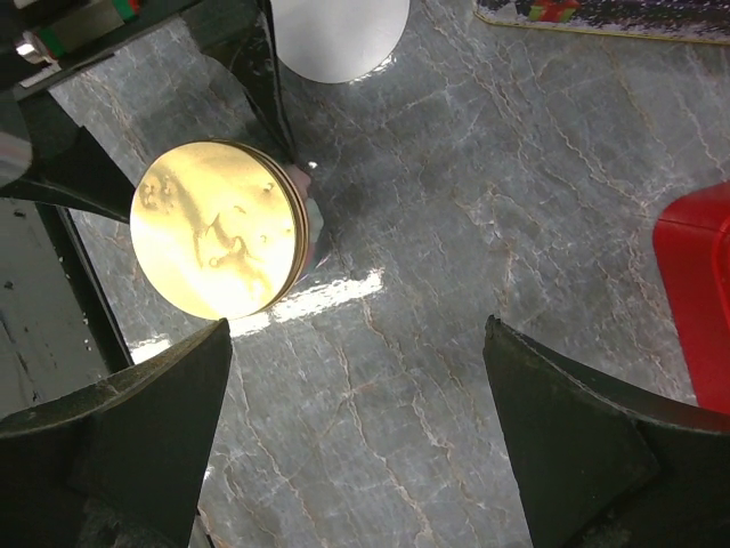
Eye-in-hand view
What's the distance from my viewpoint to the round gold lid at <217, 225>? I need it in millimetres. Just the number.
196
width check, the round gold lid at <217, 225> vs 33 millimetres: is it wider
yes
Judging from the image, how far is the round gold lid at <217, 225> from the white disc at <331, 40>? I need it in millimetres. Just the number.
123
